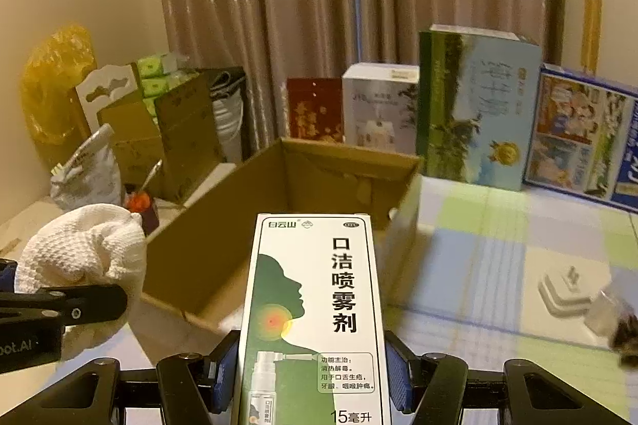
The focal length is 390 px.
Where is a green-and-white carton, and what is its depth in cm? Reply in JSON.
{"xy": [313, 381], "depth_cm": 11.4}
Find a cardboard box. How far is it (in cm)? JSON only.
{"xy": [378, 92], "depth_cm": 62.2}
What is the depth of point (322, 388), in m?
0.112
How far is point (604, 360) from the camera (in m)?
0.340
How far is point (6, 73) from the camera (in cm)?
108.8
